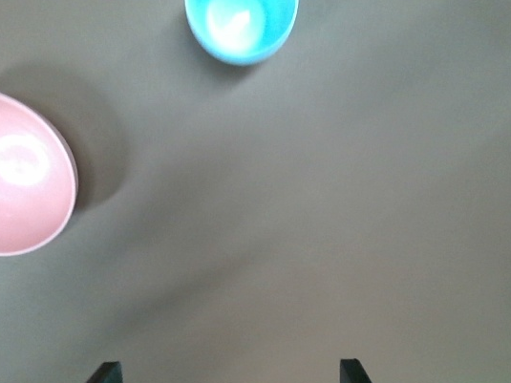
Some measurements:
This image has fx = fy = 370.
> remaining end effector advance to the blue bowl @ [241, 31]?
That'd be 18.1cm.
